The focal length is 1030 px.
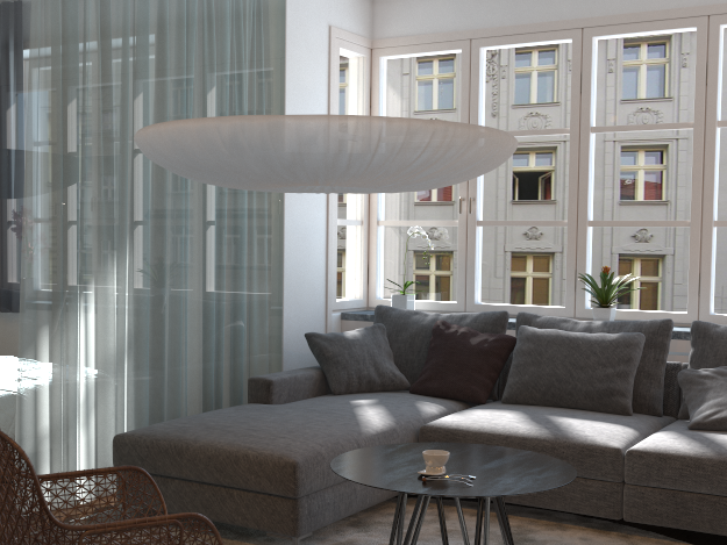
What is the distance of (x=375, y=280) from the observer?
21.7 ft

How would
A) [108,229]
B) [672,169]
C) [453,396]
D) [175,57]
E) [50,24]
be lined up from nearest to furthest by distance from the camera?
[50,24]
[108,229]
[175,57]
[453,396]
[672,169]

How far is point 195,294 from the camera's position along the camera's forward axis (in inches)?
203

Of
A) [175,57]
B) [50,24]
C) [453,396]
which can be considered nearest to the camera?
[50,24]

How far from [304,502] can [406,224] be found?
284 centimetres

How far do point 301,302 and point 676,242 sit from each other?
185 ft

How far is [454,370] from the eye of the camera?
5365 mm

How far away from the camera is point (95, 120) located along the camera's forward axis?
4.54 metres

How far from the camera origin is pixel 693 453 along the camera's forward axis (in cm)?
416

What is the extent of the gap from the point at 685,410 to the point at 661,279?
2249 inches

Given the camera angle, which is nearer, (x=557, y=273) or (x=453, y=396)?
(x=453, y=396)

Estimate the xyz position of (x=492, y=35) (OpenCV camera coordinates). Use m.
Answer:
(0.76, -1.40, 6.16)

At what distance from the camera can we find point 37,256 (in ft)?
14.0

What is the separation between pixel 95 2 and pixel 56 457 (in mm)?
1986

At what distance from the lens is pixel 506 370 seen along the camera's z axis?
5.55 meters

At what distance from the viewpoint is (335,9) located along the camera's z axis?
20.4ft

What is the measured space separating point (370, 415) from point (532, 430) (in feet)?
2.46

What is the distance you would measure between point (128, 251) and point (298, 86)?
1.67 meters

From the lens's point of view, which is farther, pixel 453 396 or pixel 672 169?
pixel 672 169

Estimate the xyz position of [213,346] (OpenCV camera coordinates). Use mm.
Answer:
(-774, 385, 5285)

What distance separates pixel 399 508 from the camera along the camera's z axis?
11.6 feet

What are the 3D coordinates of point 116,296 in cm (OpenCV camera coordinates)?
(-113, 11, 467)

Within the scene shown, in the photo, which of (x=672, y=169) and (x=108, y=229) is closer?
(x=108, y=229)
